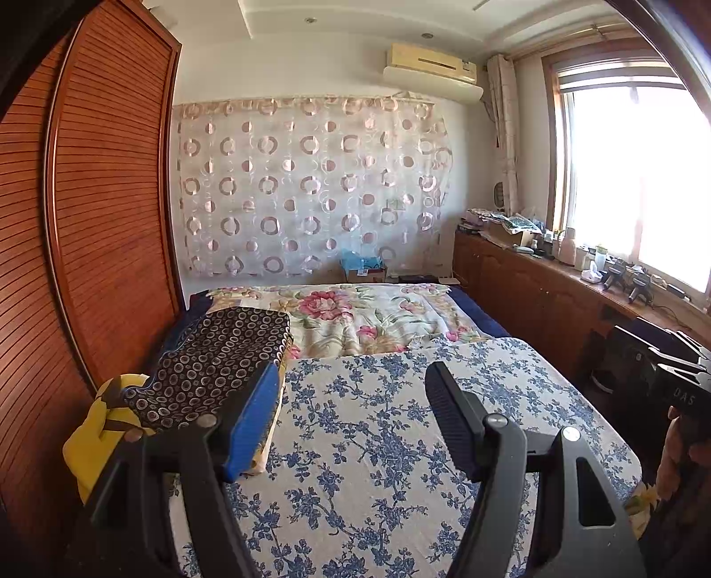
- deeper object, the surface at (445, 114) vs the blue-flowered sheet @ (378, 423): the surface at (445, 114)
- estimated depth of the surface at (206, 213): 1.8 m
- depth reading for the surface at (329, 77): 1.6 m
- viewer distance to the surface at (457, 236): 2.2 m
